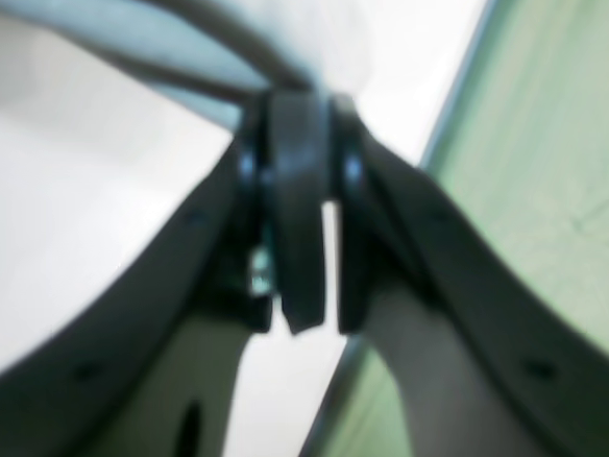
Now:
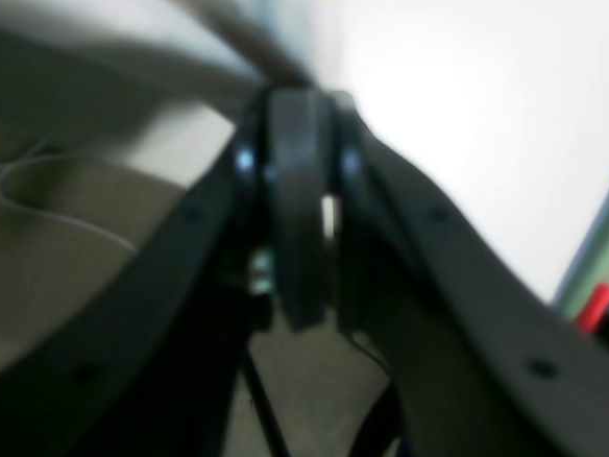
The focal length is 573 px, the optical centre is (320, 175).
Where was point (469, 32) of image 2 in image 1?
hidden
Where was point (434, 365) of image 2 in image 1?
on the gripper
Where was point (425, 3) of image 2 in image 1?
hidden
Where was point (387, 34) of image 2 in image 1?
hidden
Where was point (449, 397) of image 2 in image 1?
on the gripper
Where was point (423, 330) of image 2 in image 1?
on the gripper
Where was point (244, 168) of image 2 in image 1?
on the gripper
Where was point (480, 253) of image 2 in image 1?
on the gripper
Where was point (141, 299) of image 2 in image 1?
on the gripper
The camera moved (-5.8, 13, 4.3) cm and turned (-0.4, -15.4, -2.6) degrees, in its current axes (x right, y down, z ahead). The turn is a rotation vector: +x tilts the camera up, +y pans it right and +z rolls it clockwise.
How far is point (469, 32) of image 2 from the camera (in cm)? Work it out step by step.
Match in image 1: hidden, so can't triangulate
Depth ~ 17.4 cm
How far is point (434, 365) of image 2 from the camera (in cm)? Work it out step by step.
Match in image 1: it moves with the camera, so can't triangulate
Depth ~ 7.4 cm
